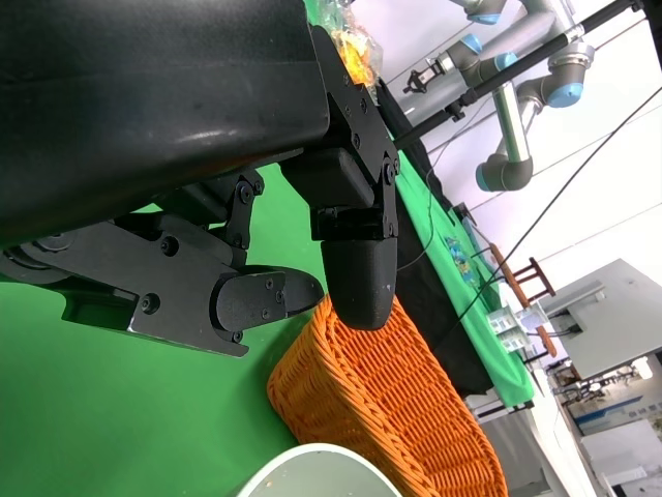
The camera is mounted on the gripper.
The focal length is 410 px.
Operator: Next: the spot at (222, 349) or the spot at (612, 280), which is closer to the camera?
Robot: the spot at (222, 349)
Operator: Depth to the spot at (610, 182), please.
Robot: 1.67 metres
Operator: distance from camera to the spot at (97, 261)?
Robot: 0.07 metres
